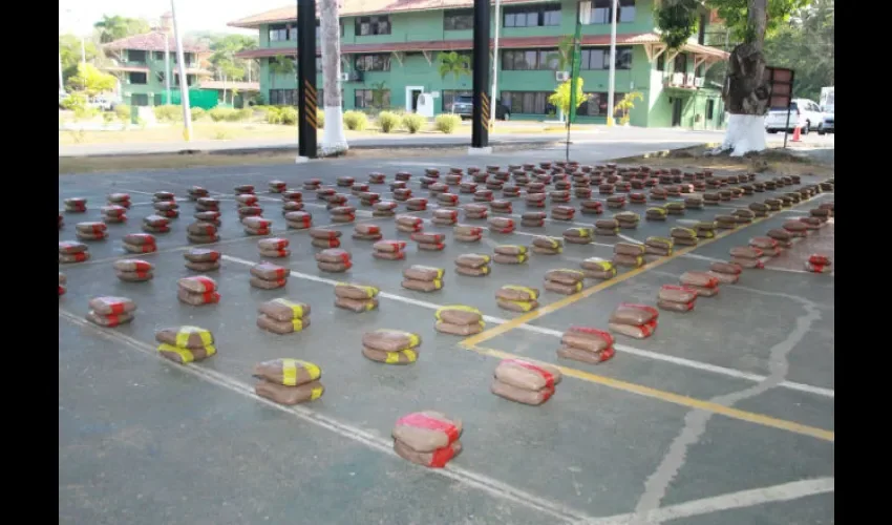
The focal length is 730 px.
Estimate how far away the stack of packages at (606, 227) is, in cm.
1049.2
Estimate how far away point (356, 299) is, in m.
6.338
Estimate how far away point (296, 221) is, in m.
10.500
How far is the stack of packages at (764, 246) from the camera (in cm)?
900.4
